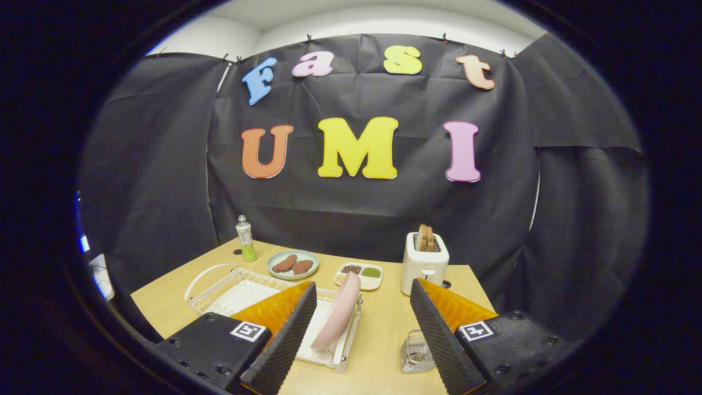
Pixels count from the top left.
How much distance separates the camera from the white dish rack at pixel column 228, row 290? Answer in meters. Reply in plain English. Looking through the camera, the white dish rack at pixel column 228, row 290 is about 0.455 m away.
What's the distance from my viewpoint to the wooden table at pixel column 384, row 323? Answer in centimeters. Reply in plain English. Measured from the camera, the wooden table at pixel column 384, row 323 is 38.5 cm away.
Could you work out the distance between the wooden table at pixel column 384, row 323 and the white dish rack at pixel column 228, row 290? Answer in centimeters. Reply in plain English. In the real scene, the wooden table at pixel column 384, row 323 and the white dish rack at pixel column 228, row 290 are separated by 48.9 cm, point to point.
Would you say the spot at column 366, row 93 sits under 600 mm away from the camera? No.
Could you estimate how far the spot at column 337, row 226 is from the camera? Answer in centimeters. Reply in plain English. The estimated depth of the spot at column 337, row 226 from the camera is 88.8 cm.
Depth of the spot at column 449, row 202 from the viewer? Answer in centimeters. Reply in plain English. The spot at column 449, row 202 sits 77.9 cm from the camera.
